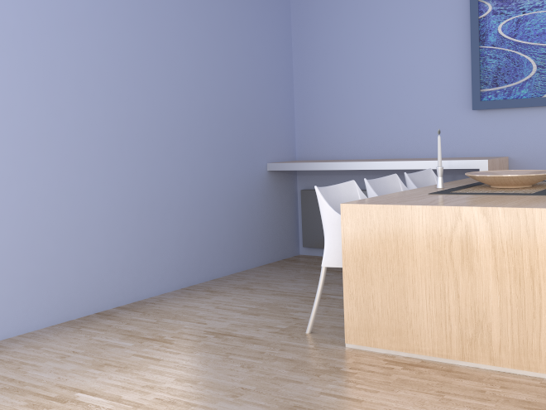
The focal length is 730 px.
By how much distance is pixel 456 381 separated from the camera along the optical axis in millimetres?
3179

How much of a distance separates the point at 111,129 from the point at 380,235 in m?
2.01

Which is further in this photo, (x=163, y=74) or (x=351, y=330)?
(x=163, y=74)

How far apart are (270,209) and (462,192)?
2429 millimetres

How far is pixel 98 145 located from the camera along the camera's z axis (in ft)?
15.0

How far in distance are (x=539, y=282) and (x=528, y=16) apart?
2750 millimetres

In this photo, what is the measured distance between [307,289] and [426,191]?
1310mm

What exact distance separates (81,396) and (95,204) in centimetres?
171

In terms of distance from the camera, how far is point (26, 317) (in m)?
4.14

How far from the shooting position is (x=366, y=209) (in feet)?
11.7

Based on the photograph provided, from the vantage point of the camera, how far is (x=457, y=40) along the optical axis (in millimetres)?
5619

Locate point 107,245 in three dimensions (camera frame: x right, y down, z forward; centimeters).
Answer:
(-106, 26, 465)

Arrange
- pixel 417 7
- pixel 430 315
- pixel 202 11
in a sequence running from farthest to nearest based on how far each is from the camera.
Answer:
1. pixel 417 7
2. pixel 202 11
3. pixel 430 315

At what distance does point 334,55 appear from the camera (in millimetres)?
6206

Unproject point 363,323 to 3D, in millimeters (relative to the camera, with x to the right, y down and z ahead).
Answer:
(440, 577, 3646)

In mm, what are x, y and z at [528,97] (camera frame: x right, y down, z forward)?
(1805, -765, 5318)

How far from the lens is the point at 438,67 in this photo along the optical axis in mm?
5727

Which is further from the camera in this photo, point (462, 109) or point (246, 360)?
point (462, 109)

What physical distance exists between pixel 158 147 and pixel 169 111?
283 millimetres

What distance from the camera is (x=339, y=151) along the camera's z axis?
6.27m

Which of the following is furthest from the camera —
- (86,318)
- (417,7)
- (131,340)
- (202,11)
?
(417,7)

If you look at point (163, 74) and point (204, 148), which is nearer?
point (163, 74)

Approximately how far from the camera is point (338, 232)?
12.6ft
